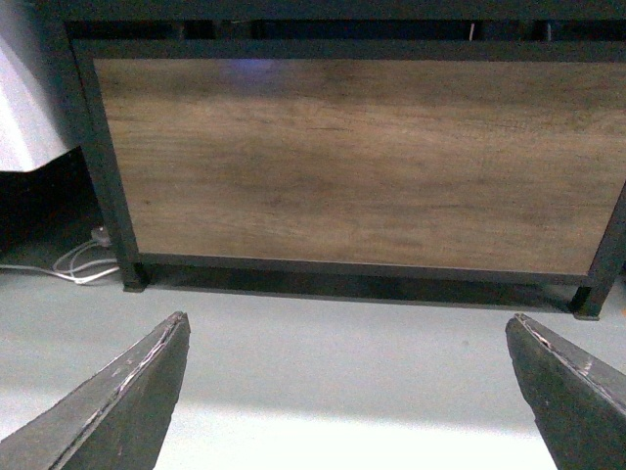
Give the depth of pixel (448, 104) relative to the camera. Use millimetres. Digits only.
635

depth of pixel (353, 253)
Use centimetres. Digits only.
79.8

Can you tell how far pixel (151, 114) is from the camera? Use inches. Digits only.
26.9

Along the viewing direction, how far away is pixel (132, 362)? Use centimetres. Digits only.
7.7

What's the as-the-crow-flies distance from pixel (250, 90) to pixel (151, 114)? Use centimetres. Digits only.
18.7

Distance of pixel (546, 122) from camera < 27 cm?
Nope

